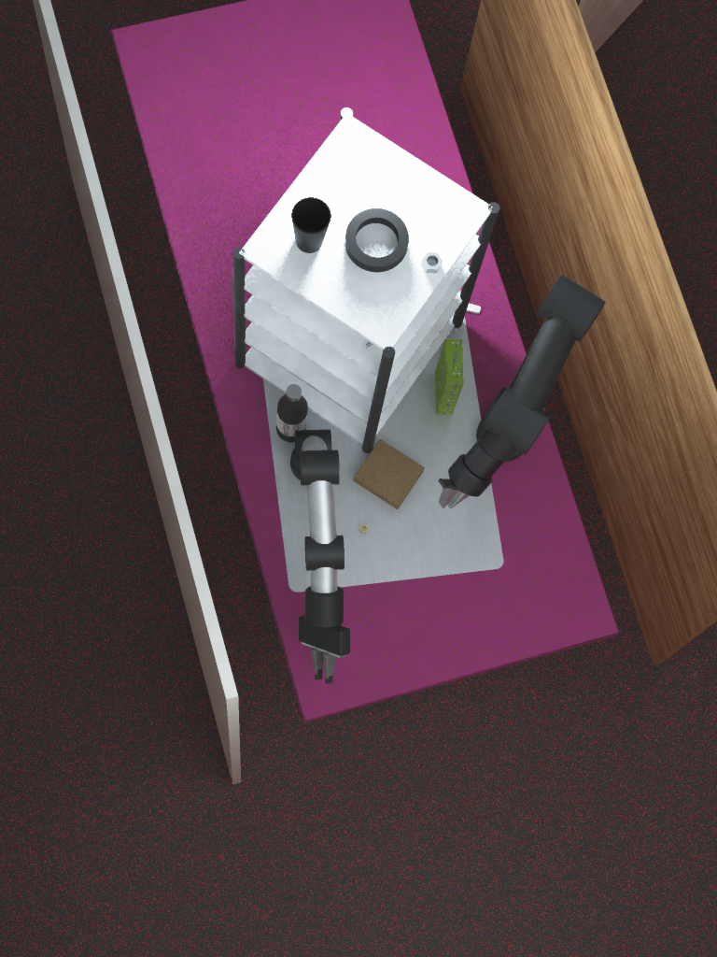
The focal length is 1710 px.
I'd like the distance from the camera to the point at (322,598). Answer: Roughly 315 centimetres.
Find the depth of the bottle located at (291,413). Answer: Roughly 334 centimetres.
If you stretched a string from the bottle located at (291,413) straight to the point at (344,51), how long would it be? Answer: Roughly 91 centimetres.
